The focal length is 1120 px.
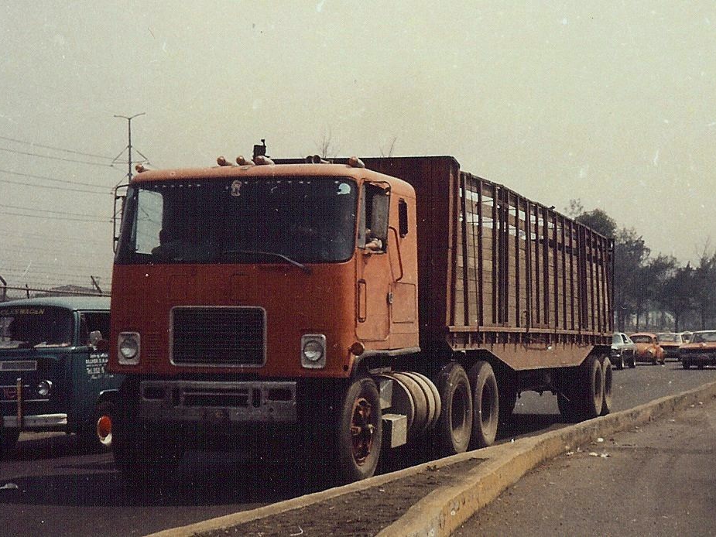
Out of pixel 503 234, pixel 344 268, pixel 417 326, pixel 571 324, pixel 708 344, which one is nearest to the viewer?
pixel 344 268

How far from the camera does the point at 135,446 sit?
10014 mm

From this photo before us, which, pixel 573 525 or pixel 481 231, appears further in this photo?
pixel 481 231

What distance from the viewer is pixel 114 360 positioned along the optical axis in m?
10.0

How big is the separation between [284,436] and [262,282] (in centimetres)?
134

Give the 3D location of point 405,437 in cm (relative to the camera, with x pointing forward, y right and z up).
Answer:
(1091, 46, -165)

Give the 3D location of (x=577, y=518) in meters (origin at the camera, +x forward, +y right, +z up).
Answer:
(8.10, 1.59, -1.81)

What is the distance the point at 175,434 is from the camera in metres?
9.79

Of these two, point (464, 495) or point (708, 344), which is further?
point (708, 344)

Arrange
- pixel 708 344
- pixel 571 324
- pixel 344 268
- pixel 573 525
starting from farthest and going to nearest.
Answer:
pixel 708 344
pixel 571 324
pixel 344 268
pixel 573 525

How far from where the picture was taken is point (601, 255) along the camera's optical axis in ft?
67.9

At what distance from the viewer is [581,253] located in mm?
18707

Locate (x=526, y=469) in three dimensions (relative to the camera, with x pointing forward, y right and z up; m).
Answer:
(10.57, 1.59, -1.90)

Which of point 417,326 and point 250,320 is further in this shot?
point 417,326

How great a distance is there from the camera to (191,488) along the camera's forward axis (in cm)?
1037

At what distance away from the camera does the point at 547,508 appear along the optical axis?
8527 millimetres

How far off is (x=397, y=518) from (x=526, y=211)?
886 cm

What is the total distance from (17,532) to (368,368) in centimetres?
362

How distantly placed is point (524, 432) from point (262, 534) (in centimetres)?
1039

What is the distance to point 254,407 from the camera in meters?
9.58

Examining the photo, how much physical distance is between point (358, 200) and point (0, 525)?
4036 mm

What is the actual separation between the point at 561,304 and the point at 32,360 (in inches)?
319

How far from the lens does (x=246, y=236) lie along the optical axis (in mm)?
9956
